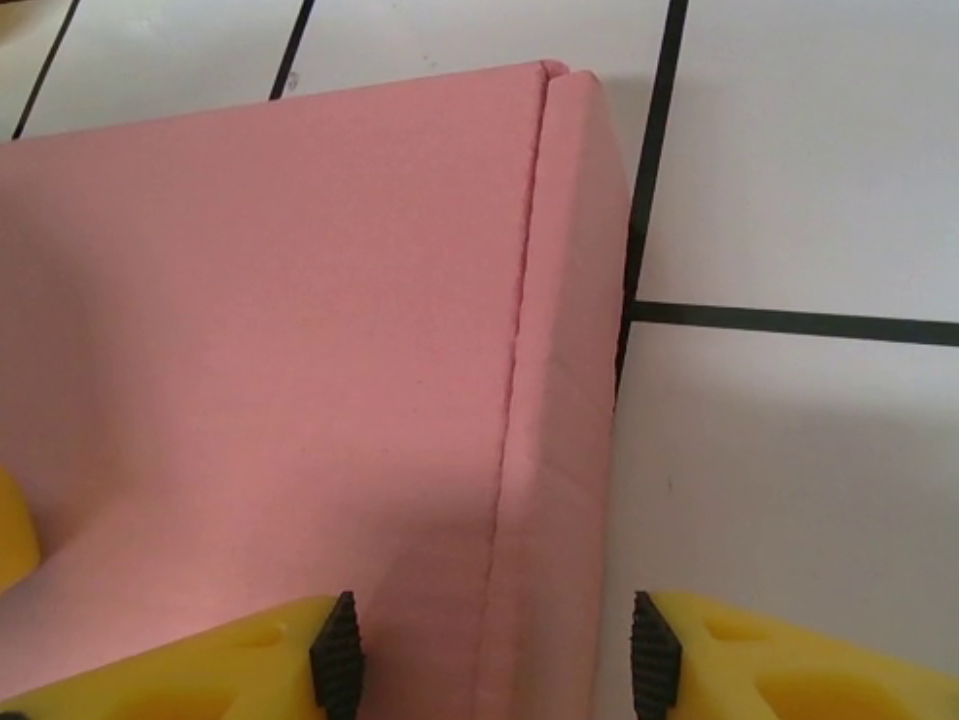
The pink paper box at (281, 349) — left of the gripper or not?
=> yep
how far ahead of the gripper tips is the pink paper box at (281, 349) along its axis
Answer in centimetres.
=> That'd be 3.9 centimetres.
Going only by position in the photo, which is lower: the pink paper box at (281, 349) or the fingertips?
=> The fingertips are lower in the photo.
